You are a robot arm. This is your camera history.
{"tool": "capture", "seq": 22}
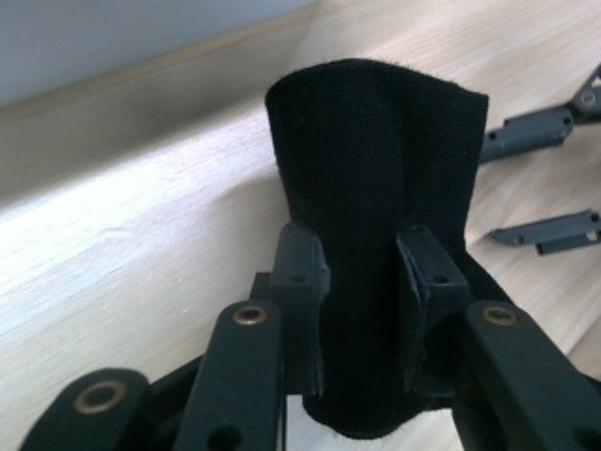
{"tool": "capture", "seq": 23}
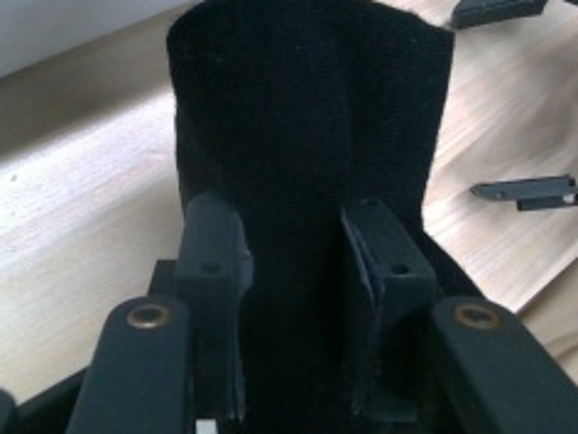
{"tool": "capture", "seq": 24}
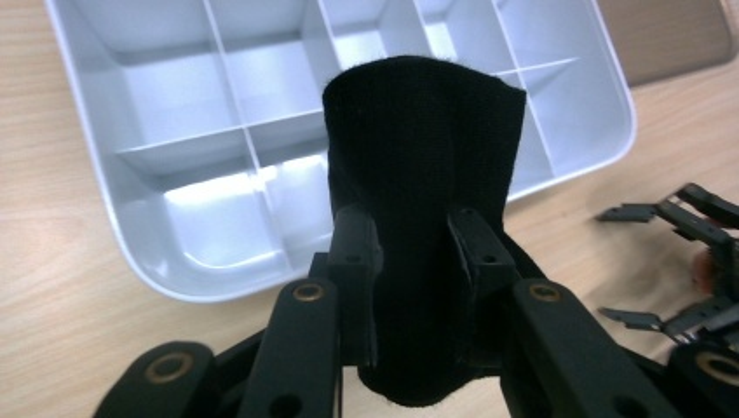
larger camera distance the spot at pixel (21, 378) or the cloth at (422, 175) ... spot at pixel (21, 378)
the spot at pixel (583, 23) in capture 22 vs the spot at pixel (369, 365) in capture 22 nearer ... spot at pixel (369, 365) in capture 22
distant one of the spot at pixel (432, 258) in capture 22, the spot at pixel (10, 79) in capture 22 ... spot at pixel (10, 79) in capture 22
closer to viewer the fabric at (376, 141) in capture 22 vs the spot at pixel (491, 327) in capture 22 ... spot at pixel (491, 327) in capture 22
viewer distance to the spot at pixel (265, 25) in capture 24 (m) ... 0.250
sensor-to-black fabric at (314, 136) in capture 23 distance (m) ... 0.092
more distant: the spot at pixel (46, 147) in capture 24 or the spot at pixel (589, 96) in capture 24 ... spot at pixel (589, 96) in capture 24
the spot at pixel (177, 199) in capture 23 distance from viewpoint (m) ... 0.196
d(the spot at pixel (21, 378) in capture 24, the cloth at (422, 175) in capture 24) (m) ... 0.238
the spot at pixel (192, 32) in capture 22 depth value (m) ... 0.133
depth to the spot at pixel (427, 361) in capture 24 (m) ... 0.096
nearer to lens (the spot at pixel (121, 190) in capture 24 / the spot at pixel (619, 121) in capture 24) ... spot at pixel (121, 190) in capture 24
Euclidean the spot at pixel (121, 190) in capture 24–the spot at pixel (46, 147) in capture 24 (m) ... 0.092
